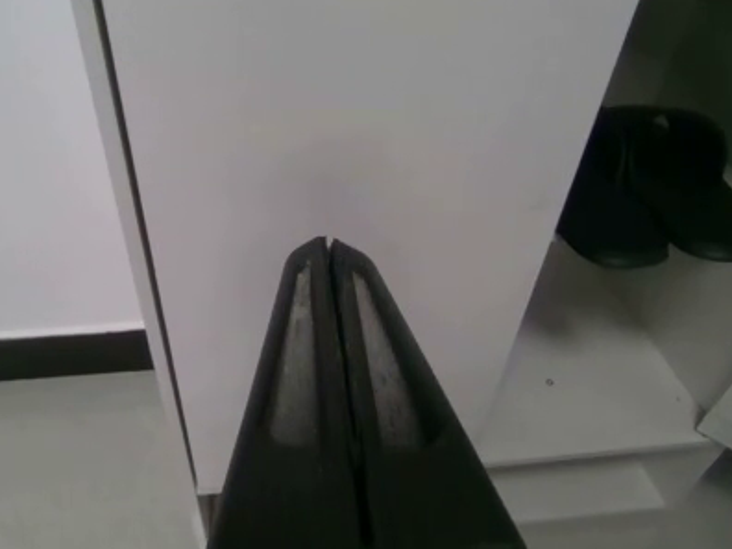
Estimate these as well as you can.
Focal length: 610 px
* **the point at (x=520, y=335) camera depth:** 65.1 centimeters
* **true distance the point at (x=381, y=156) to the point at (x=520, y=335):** 39.5 centimeters
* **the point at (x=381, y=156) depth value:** 30.5 centimeters
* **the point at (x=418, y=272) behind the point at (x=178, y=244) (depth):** 5.5 centimeters
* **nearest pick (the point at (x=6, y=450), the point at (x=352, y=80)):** The point at (x=352, y=80)
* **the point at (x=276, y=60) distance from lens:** 25.9 centimeters
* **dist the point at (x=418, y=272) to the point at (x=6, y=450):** 54.4 centimeters
